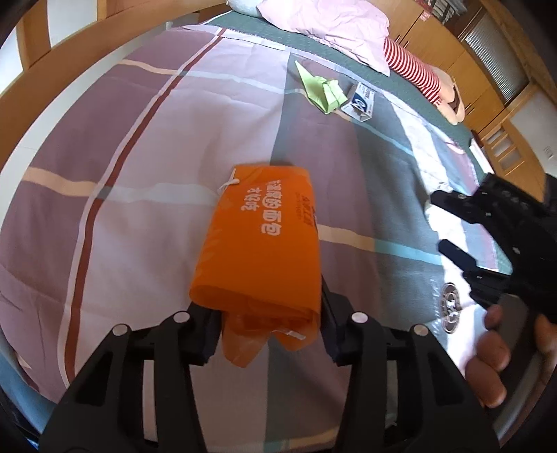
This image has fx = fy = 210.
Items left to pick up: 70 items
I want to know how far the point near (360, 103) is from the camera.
285 millimetres
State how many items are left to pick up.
There are 70 items left to pick up.
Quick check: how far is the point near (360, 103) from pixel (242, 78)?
190 millimetres
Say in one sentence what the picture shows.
An orange item with pale writing on it sits near the black jaws of a gripper, above a striped fabric surface.
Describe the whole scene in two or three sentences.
A fabric surface with wide purple, grey and white stripes fills most of the view, with wooden furniture around the edges. An orange item with pale writing is near the black gripper jaws at the bottom, and small green and grey items lie further back near some pink fabric. On the right, a person's fingers hold a black ribbed part.
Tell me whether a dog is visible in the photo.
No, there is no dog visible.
